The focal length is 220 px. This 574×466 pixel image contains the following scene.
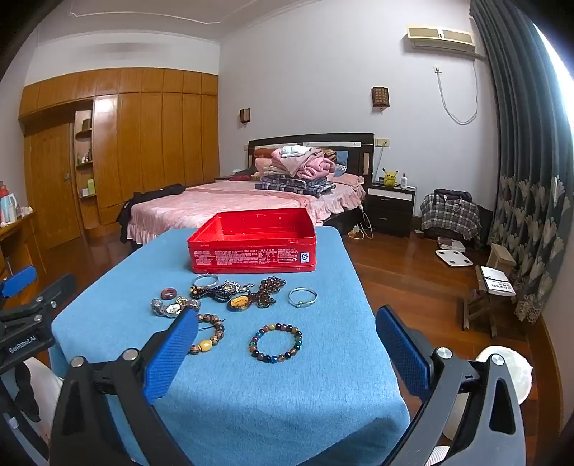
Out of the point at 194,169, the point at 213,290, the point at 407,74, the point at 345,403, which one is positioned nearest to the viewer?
the point at 345,403

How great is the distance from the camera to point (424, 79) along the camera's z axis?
1521mm

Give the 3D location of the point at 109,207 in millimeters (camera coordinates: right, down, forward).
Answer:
(-2533, -533, 2358)

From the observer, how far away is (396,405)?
0.494 feet

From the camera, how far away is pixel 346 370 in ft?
0.663

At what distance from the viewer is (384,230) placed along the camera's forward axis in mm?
2046

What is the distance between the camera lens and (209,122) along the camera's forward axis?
11.063 feet

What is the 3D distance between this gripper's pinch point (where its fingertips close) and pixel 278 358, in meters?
0.129

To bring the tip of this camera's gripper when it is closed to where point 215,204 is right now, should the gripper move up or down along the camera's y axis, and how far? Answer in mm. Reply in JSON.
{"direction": "up", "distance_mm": 283}

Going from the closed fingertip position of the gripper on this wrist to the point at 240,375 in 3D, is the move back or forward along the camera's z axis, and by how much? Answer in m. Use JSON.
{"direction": "forward", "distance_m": 0.072}

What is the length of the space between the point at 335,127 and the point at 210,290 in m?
2.632

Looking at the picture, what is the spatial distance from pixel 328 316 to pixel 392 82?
2.660 meters

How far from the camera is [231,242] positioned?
386 mm

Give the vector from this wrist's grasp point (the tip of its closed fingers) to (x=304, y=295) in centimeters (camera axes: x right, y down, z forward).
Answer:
(2.6, 4.4, 21.0)

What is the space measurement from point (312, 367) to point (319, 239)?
0.393m

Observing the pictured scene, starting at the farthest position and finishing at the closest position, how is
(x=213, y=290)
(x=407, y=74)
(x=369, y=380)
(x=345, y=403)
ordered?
(x=407, y=74)
(x=213, y=290)
(x=369, y=380)
(x=345, y=403)

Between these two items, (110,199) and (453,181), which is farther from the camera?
(110,199)

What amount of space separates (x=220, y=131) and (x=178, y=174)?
1140mm

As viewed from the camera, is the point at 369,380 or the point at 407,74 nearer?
the point at 369,380

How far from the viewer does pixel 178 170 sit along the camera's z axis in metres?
3.188

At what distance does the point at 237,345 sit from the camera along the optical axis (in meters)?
0.244

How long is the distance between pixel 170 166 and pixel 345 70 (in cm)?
292.2

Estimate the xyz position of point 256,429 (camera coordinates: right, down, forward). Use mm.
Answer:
(-27, 163, 142)

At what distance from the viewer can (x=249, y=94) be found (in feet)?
9.585

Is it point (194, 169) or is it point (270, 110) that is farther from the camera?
point (194, 169)

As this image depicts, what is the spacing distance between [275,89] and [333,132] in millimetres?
1184

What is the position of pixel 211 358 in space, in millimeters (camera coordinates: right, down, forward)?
(-87, 132, 220)
